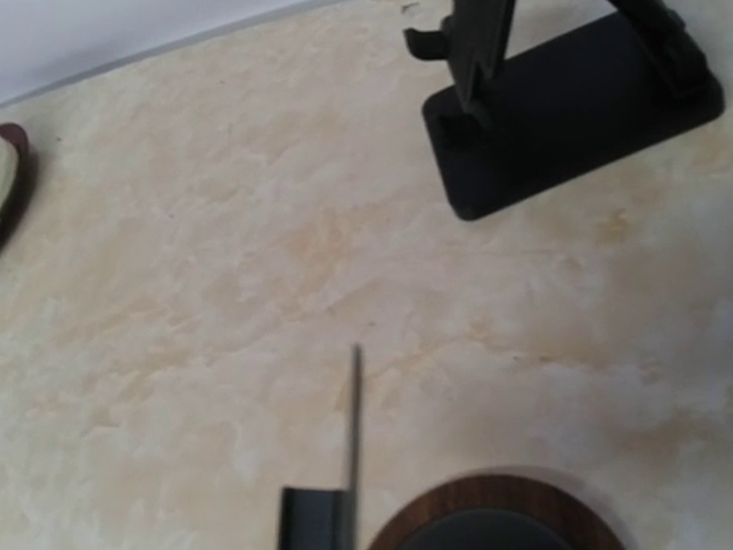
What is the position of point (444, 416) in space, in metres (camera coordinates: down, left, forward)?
(0.049, -0.027, 0.232)

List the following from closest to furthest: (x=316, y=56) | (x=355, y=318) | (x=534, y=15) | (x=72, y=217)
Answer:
(x=355, y=318) < (x=534, y=15) < (x=316, y=56) < (x=72, y=217)

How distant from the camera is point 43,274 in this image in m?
0.396

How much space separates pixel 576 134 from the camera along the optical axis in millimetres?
255

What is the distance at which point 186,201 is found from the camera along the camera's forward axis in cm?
36.0

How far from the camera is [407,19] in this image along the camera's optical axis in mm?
350

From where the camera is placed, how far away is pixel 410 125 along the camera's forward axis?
12.17 inches

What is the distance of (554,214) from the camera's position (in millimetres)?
251

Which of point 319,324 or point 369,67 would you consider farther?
point 369,67

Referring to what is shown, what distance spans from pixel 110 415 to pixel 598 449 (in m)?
0.222

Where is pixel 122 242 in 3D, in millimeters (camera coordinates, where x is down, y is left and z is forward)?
(-18, 138, 371)

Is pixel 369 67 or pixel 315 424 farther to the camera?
pixel 369 67

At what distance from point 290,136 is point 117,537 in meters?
0.210

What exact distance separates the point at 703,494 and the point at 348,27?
299 millimetres

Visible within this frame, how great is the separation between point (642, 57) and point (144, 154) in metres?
0.290

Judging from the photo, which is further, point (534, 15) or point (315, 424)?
point (534, 15)

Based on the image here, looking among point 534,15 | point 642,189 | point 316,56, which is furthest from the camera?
point 316,56

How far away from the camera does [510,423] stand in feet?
0.722

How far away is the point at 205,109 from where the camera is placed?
0.396 meters

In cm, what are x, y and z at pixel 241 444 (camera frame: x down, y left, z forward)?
(6.8, 5.1, 26.6)

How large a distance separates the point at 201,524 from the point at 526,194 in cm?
18.2

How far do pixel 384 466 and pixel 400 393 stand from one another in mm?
27

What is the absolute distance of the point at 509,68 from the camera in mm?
287
